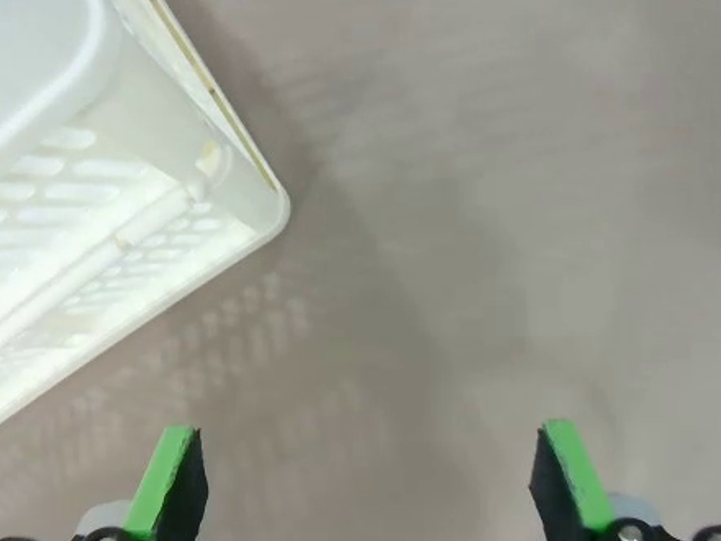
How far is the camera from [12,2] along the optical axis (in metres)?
0.078

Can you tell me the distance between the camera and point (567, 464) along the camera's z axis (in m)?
0.114

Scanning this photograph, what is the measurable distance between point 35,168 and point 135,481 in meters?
0.188

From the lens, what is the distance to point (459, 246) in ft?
0.838

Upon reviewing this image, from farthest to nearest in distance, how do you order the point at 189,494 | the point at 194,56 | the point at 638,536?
the point at 194,56 → the point at 189,494 → the point at 638,536

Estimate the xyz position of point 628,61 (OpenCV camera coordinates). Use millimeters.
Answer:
(130, -100, 255)

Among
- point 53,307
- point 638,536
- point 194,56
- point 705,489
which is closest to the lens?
point 638,536

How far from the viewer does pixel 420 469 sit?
0.806ft

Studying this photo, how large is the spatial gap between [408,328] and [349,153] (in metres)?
0.083

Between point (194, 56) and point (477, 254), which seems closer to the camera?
point (477, 254)

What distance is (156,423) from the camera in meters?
0.262

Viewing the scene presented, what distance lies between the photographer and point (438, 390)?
249mm

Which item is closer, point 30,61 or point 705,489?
point 30,61

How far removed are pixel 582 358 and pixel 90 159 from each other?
0.674ft

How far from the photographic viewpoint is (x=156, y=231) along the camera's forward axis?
7.10 inches

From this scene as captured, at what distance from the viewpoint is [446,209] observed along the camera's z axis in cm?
25.8

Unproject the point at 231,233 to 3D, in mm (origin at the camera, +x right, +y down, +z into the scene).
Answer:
(-52, -15, 237)

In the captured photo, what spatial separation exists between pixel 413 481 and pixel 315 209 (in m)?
0.128

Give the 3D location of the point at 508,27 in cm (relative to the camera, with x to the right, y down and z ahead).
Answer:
(7.3, -11.7, 26.5)

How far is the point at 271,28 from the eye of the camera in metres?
0.280

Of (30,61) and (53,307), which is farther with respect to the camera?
(53,307)

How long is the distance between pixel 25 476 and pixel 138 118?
23.4cm

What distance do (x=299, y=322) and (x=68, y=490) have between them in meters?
0.151
